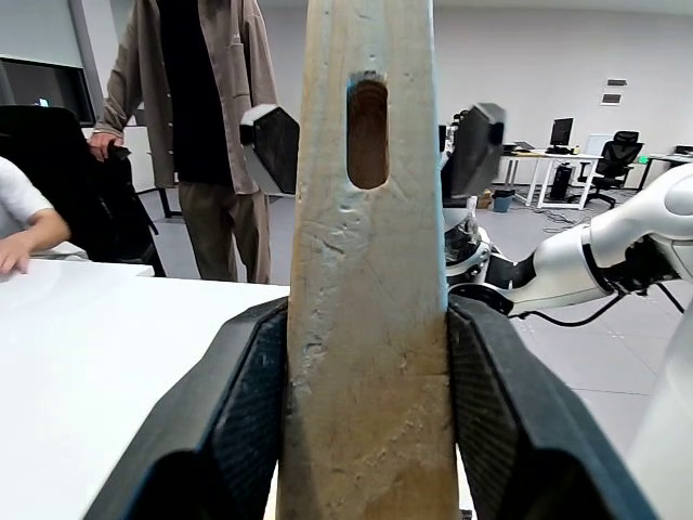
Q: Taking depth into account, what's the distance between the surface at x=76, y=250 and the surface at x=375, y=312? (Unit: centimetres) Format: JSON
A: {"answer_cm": 117.8}
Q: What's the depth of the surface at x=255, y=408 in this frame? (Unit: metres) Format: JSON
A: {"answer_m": 0.064}
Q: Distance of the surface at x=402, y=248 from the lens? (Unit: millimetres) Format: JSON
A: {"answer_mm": 83}
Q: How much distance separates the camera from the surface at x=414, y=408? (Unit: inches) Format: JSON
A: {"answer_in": 3.0}
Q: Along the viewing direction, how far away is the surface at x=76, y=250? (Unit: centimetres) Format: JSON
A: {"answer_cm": 93.8}
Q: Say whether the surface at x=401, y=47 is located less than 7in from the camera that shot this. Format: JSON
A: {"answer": true}
